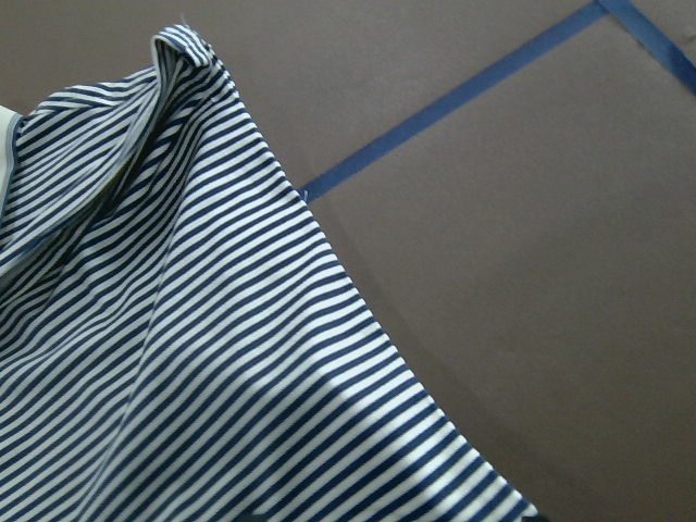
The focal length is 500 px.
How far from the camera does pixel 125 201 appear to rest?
10.20 inches

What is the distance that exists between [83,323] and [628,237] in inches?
10.15

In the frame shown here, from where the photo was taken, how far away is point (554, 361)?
0.651ft

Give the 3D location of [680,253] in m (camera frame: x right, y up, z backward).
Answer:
(0.130, 0.002, -0.198)

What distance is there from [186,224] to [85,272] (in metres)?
0.07

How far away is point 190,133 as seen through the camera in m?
0.24

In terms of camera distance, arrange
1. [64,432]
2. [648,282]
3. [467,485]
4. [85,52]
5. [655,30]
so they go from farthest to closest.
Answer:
1. [85,52]
2. [64,432]
3. [655,30]
4. [648,282]
5. [467,485]

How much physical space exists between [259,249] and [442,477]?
0.382ft

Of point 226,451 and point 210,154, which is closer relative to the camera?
point 226,451

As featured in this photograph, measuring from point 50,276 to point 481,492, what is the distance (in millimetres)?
235

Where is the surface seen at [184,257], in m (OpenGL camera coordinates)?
(-0.076, 0.001, -0.231)

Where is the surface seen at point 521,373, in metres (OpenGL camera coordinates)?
(0.068, -0.045, -0.200)

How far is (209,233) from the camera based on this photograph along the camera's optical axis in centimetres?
22.9

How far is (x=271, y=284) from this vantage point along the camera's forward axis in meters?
0.21

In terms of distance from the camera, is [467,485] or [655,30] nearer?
[467,485]

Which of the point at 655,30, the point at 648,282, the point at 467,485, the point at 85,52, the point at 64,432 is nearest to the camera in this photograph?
the point at 467,485

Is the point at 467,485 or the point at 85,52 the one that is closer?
the point at 467,485

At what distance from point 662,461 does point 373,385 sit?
0.11 metres

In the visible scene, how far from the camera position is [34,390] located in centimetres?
25.4

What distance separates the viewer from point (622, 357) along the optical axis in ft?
0.63

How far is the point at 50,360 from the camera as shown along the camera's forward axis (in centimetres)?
25.4

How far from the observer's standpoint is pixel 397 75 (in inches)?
9.84

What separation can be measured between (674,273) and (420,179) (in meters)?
0.11
